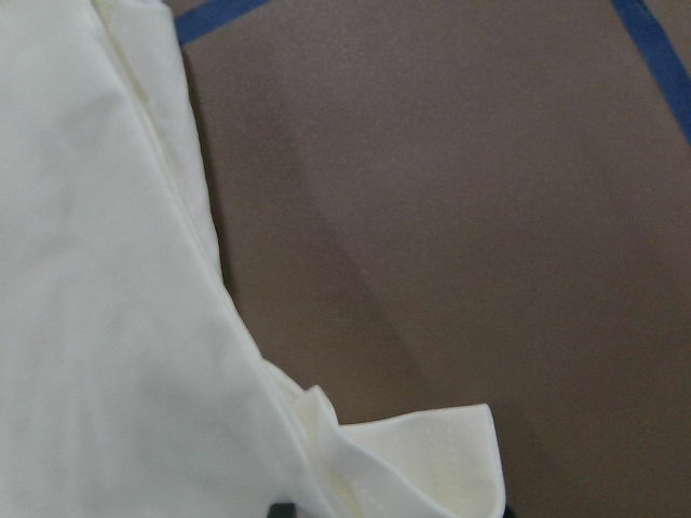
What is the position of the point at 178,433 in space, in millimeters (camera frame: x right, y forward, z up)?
(-50, 148, -52)

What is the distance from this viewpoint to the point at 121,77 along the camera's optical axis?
0.158 metres

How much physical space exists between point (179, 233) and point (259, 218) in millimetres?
26

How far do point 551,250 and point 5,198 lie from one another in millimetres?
174

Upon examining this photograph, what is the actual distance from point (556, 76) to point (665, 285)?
7.4cm

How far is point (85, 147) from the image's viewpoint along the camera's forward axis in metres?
0.157

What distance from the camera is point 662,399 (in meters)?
0.151

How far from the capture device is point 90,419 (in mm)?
153

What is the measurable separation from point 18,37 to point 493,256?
0.171m

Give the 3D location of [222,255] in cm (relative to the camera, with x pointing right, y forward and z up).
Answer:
(-4.1, 16.4, 0.1)

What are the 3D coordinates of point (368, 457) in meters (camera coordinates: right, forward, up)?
(0.006, 0.137, -0.055)

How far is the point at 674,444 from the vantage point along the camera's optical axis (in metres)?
0.150

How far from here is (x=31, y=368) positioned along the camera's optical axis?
158 mm

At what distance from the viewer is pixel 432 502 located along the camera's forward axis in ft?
0.445

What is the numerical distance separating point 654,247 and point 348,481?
0.116 metres

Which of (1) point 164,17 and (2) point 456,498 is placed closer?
(2) point 456,498

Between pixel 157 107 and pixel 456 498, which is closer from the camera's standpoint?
pixel 456 498

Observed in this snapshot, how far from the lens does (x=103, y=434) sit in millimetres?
152

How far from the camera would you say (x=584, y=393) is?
153 millimetres
